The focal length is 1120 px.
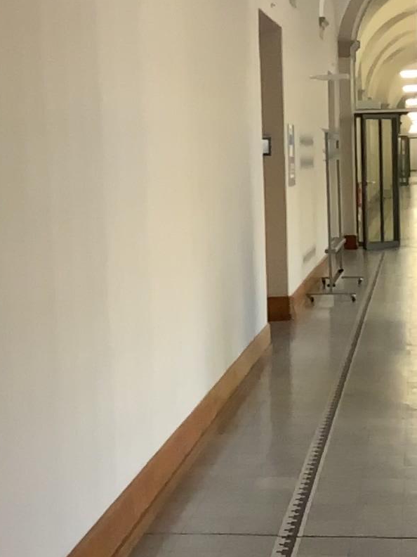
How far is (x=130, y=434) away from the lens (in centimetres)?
484

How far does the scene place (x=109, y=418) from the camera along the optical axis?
14.7 ft

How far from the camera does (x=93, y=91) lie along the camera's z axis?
4.21m

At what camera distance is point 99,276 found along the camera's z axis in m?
4.29
